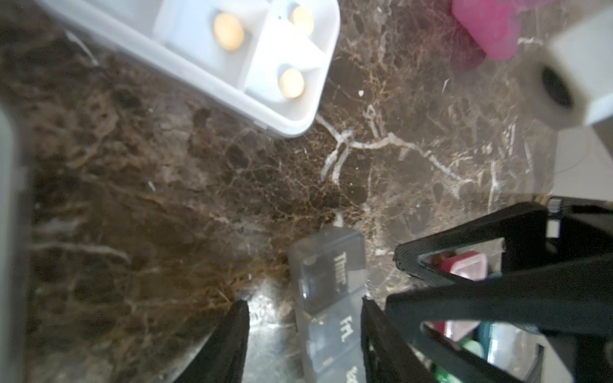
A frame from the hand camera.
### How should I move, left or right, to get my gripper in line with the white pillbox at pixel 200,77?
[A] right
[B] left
[B] left

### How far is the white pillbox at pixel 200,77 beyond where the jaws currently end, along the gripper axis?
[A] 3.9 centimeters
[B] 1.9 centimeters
[B] 1.9 centimeters

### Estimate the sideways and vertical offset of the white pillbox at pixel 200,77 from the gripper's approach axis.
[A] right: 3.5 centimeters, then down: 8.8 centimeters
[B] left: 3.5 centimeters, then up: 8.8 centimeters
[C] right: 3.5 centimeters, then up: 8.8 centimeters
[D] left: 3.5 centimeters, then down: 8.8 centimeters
[B] left: 3.5 centimeters, then up: 8.8 centimeters

